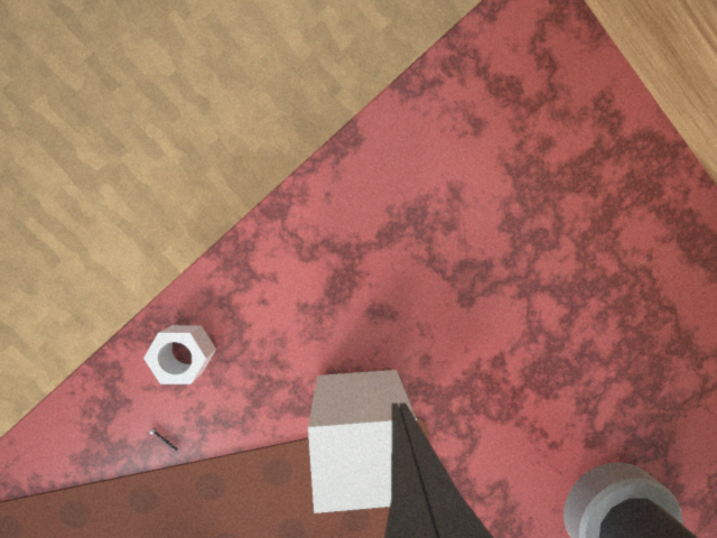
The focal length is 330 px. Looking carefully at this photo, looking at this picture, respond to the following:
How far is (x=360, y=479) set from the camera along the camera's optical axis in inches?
7.86

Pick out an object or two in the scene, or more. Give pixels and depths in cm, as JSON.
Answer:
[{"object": "nut", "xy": [167, 360], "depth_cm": 25.3}, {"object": "block", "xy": [353, 439], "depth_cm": 19.7}, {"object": "bolt", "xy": [163, 438], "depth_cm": 26.6}]

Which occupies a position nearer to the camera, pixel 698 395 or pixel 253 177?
pixel 698 395

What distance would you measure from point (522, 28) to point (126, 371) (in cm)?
40.6

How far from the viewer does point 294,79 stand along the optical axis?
3.514 feet

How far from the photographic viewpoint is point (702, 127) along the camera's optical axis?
0.816ft

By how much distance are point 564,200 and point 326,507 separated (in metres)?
0.280

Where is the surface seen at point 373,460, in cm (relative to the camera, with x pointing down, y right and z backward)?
(11.5, 0.9, -19.9)

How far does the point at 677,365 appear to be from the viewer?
0.285 m

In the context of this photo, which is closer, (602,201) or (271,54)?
(602,201)

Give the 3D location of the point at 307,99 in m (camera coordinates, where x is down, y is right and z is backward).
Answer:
(-0.553, -0.166, -1.079)

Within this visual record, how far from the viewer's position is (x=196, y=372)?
244mm

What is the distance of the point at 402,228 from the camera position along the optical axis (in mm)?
262

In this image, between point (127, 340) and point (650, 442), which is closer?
point (127, 340)

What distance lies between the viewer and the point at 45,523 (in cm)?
26.8

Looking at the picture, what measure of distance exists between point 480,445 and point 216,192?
1.071 m

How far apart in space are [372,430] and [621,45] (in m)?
0.335

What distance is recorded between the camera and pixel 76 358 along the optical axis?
1.123 m
